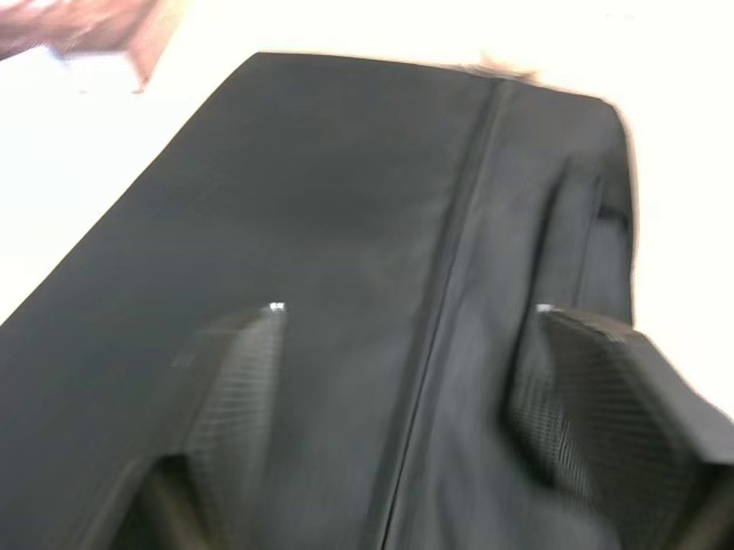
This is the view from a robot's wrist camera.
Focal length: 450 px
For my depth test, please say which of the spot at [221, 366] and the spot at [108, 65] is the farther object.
The spot at [108, 65]
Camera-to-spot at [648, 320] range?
0.217 metres
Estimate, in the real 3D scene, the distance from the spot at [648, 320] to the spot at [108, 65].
0.443 metres
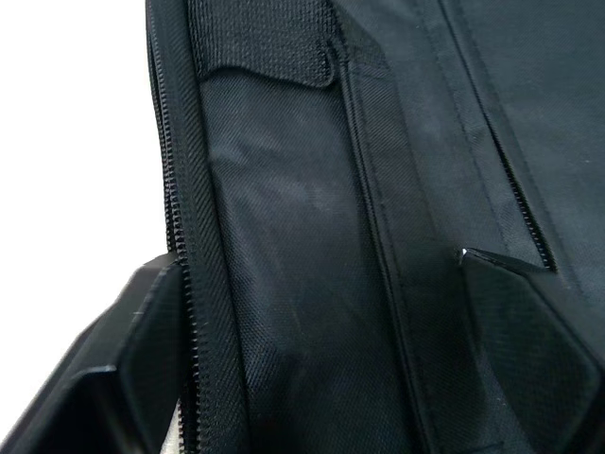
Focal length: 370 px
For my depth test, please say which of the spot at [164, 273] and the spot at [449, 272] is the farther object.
The spot at [449, 272]
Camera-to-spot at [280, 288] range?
0.090 metres
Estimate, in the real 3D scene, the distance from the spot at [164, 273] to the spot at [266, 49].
0.074 metres
